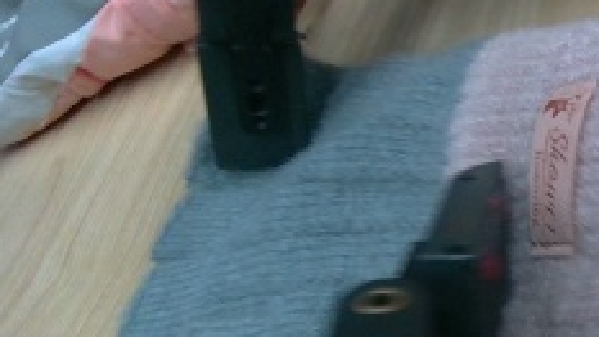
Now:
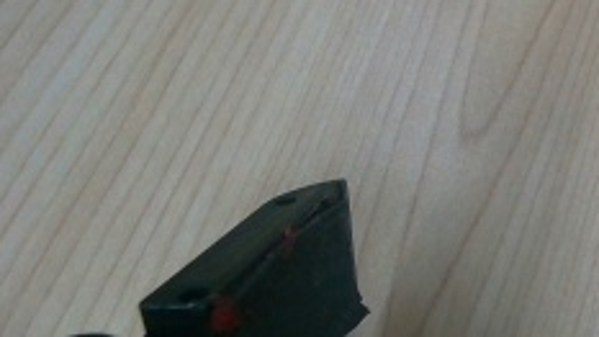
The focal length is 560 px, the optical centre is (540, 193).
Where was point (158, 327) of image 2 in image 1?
on the gripper
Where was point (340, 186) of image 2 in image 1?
on the gripper
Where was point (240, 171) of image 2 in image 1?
out of view
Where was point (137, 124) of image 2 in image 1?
out of view
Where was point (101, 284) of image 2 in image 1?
out of view
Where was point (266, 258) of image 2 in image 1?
on the gripper
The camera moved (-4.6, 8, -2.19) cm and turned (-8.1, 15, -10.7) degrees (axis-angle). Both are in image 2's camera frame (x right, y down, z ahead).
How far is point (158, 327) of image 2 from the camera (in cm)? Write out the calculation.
Same point in image 1: it moves with the camera, so can't triangulate
Depth ≈ 6.0 cm
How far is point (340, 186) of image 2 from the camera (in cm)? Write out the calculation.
Same point in image 1: it moves with the camera, so can't triangulate
Depth ≈ 9.0 cm
